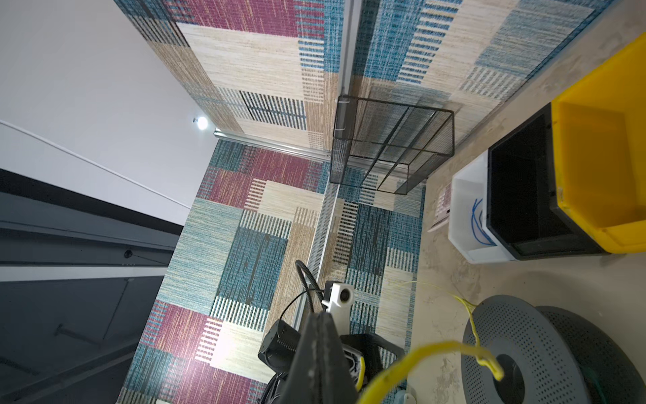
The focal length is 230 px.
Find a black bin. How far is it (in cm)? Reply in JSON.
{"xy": [562, 239], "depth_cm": 28.5}
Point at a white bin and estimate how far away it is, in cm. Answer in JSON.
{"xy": [469, 180], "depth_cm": 51.1}
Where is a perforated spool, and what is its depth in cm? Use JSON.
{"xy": [516, 333], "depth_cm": 29.5}
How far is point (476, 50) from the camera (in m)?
0.47
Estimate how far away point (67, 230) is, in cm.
196.2
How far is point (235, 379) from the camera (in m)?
0.80
